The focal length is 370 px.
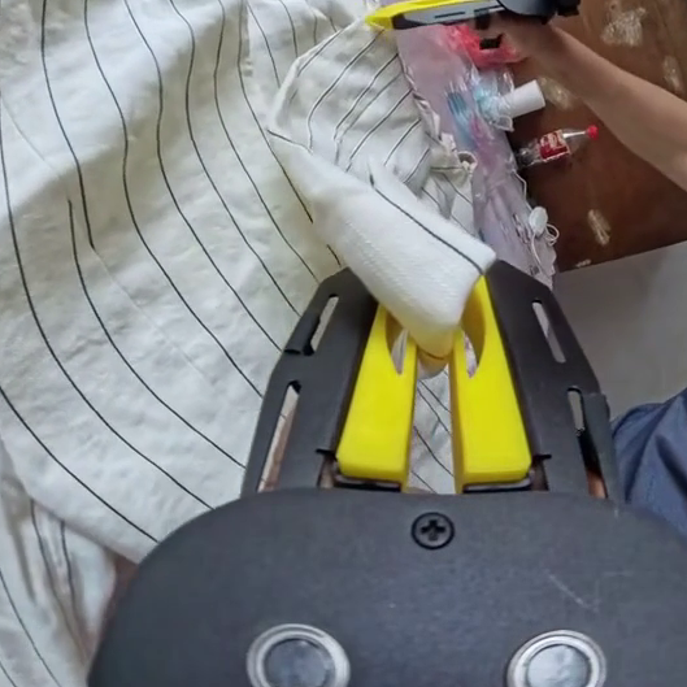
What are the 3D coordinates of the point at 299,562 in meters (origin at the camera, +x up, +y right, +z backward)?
(-0.034, -0.008, -0.053)

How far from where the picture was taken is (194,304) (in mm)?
221

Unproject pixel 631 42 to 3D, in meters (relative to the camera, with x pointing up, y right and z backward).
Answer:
(0.717, 0.691, -0.485)

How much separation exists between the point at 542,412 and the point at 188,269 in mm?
212

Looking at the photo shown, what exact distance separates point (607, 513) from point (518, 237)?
0.83 meters

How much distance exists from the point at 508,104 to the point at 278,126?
0.77 m

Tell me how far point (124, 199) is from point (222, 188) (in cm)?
7.4

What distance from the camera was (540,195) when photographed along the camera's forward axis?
90.7cm

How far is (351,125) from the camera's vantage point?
1.055 feet

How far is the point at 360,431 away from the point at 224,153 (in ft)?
0.77

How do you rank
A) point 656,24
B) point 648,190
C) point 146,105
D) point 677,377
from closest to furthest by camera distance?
point 146,105
point 656,24
point 648,190
point 677,377

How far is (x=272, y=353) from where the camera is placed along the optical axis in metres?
0.26

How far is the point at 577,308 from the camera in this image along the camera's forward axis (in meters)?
1.80

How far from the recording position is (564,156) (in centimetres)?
79.0

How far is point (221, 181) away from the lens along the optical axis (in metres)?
0.23

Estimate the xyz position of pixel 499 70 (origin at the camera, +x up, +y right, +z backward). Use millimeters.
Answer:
(699, 384, -700)

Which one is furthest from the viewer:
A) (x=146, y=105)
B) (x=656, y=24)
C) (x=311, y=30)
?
(x=656, y=24)

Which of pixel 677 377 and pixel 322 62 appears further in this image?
pixel 677 377

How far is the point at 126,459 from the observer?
174 mm

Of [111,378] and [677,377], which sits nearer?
[111,378]

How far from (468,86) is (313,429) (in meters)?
0.90

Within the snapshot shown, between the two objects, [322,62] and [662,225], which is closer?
[322,62]

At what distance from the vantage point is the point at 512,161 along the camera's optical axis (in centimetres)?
78.1
